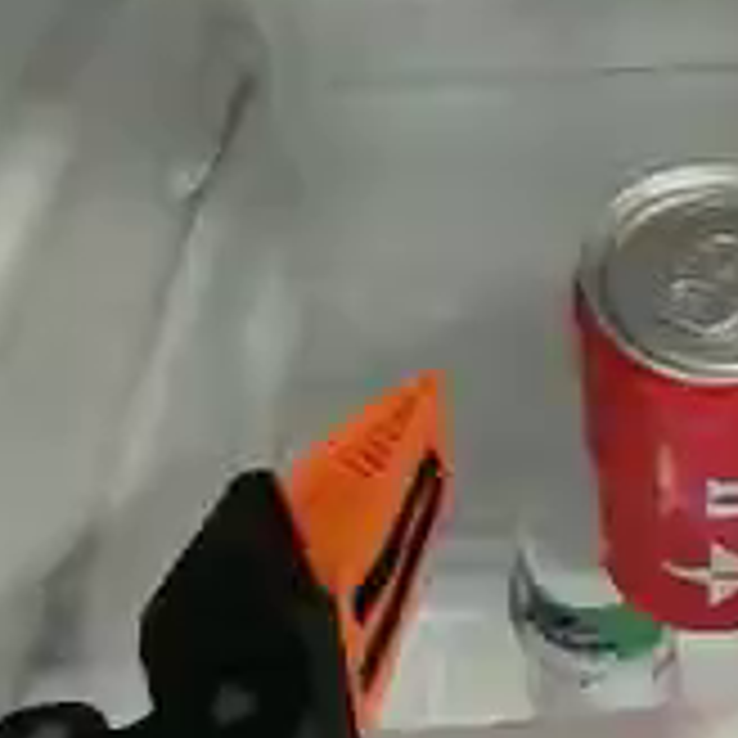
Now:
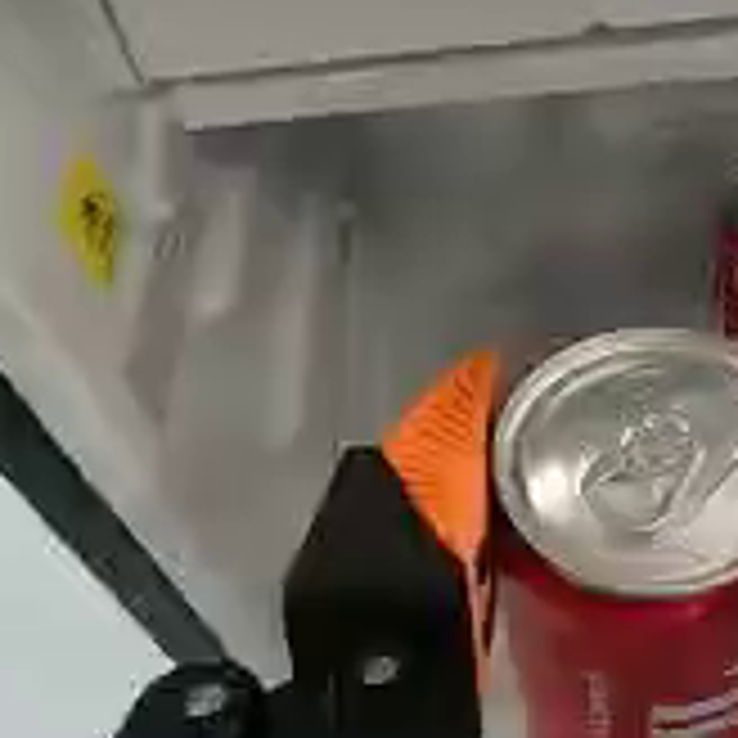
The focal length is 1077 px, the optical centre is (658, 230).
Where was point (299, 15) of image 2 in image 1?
out of view
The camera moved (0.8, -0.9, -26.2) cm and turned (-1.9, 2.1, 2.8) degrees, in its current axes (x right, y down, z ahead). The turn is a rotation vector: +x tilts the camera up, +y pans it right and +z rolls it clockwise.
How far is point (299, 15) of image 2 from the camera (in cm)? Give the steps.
Match in image 1: out of view, so can't triangulate
Depth ≈ 29.4 cm
